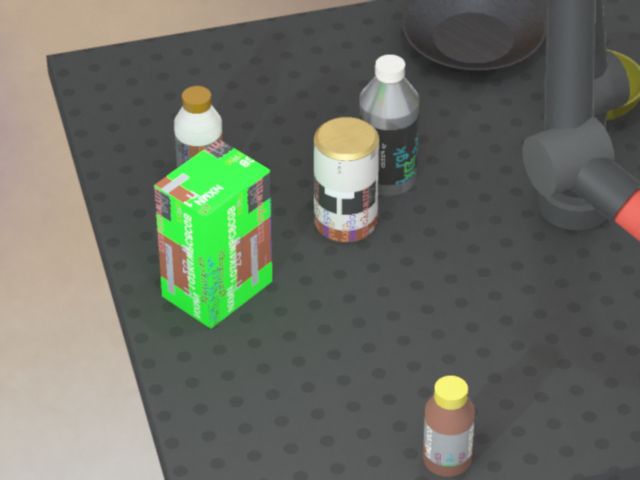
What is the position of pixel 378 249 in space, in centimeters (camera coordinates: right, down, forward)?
(6.1, 1.0, 234.8)

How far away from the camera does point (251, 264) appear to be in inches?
89.19

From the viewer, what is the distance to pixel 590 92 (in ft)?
6.97

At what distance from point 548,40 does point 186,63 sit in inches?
22.08

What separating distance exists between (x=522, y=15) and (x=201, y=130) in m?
0.47

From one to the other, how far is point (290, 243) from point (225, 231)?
16.8 cm

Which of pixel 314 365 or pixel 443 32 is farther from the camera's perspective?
pixel 443 32

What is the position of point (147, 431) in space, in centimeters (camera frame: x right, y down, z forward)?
(-23.6, 26.2, 308.3)

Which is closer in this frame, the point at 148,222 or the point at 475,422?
the point at 475,422

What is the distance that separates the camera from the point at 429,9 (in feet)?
8.59

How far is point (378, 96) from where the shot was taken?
2331 mm

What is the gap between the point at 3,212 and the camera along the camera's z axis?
3402 millimetres

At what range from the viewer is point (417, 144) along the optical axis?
2.39m

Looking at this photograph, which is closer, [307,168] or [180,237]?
[180,237]

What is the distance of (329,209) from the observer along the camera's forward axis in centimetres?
232.5

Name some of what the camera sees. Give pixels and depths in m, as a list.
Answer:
- plate [475,31]: 2.605 m
- can [346,179]: 2.289 m

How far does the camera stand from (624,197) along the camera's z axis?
6.845 feet

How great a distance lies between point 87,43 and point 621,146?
1.44m
